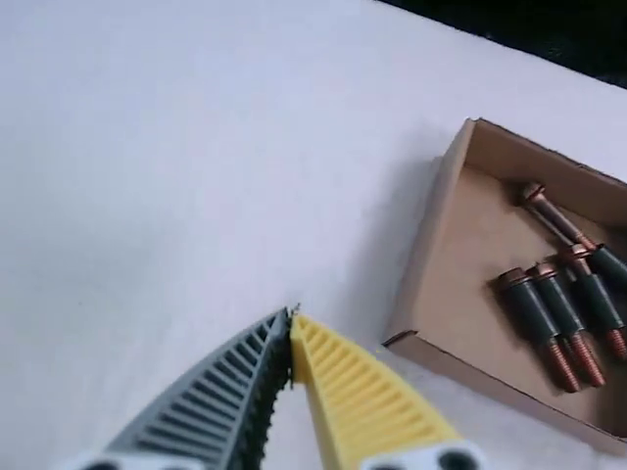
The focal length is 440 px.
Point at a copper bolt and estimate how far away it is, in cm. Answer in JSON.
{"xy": [534, 198], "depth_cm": 29.2}
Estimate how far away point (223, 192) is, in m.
0.277
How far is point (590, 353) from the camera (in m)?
0.256
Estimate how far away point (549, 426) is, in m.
0.238
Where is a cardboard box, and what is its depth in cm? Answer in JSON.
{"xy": [449, 325], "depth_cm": 25.6}
